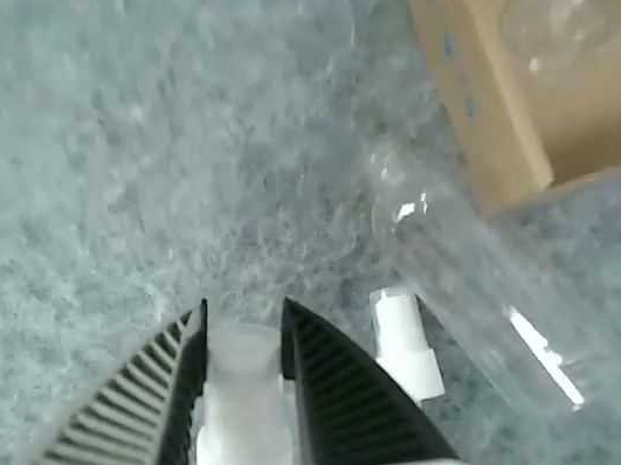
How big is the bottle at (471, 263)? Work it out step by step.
Physical size ≈ 12.1 cm
Opposite edges: (372, 148), (589, 399)
Size in the image = sqrt((589 - 372)^2 + (399 - 148)^2) = 332 px
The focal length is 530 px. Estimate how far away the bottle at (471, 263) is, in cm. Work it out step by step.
Distance from the camera = focal length * physical size / size in the image = 530 * 12.1 / 332 = 19.3 cm
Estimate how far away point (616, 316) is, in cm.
19.2
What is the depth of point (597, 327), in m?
0.192
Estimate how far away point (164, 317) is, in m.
0.205
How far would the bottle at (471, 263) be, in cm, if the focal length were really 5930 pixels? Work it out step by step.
Distance from the camera = focal length * physical size / size in the image = 5930 * 12.1 / 332 = 216.1 cm
